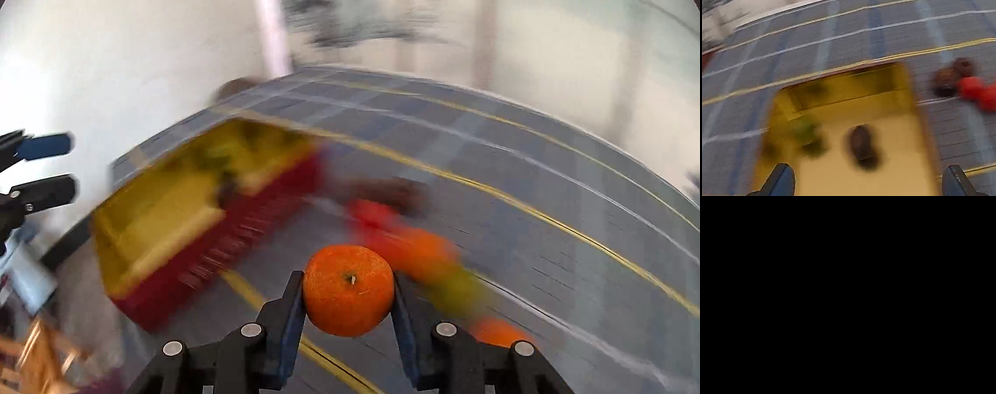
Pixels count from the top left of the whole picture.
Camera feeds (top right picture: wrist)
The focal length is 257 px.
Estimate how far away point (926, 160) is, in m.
0.264
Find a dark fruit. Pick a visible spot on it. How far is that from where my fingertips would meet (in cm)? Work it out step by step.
Where the fingertips would meet: pixel (866, 166), depth ≈ 13.1 cm
Dark fruit: pixel (863, 145), depth ≈ 26.4 cm
Ahead = object depth − fingertip depth = 26.4 − 13.1 = 13.3 cm
Right of the fingertips ≈ -0.4 cm
Down from the fingertips ≈ 1.3 cm
Straight-line distance = √(ahead² + right² + down²) = √(13.3² + (-0.4)² + 1.3²) = 13.4 cm
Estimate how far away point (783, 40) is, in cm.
54.3
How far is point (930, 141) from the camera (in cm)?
27.4
